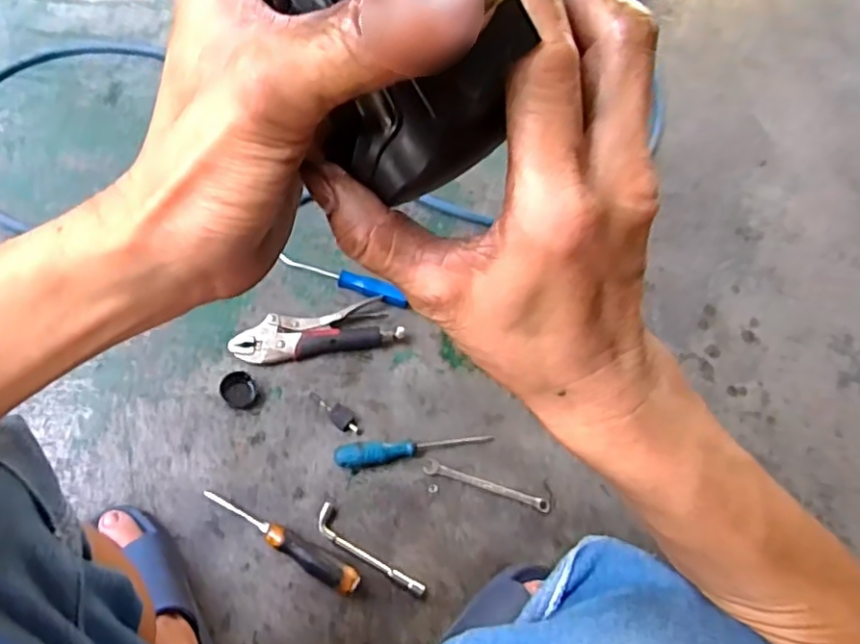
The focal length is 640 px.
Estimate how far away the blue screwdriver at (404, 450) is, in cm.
77.9
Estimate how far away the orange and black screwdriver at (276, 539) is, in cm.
71.3
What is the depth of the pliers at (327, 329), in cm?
82.2
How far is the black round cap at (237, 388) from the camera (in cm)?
78.3
